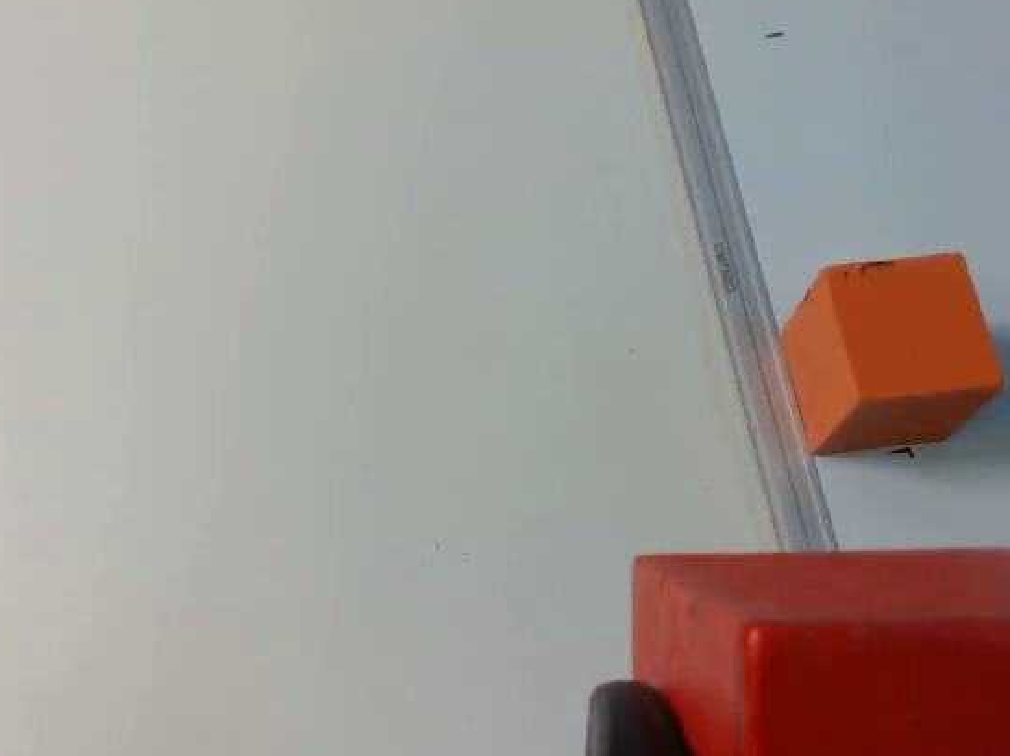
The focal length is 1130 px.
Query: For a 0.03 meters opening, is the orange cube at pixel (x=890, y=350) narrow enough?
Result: Nope.
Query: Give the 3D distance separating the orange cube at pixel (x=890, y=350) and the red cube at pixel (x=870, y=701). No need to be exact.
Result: 0.30 meters.
